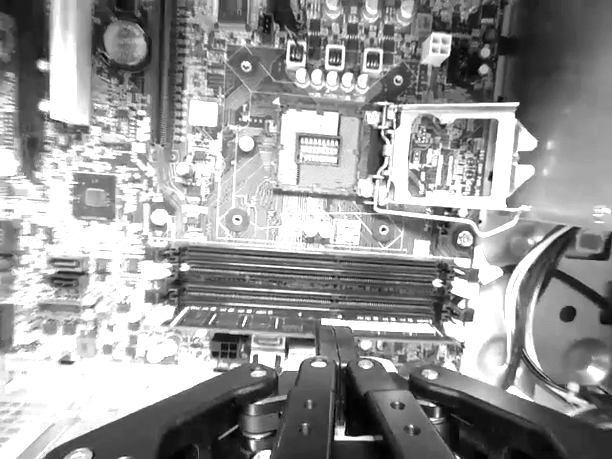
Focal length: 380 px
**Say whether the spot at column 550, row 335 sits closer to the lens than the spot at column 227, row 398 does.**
No.

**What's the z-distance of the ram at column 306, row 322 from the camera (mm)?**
181 mm.

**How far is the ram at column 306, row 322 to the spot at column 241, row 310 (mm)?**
33 mm.

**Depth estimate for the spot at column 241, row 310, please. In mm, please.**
187 mm.

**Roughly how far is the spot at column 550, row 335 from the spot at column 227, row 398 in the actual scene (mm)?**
199 mm.

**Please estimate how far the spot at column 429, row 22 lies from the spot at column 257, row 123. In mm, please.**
96 mm.

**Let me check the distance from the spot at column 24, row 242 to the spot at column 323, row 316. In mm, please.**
154 mm.

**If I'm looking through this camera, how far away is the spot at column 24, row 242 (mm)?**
187 mm.

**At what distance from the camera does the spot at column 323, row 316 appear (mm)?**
188 mm.

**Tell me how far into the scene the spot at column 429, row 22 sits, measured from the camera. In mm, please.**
180 mm.

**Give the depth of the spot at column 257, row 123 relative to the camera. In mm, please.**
185 mm.

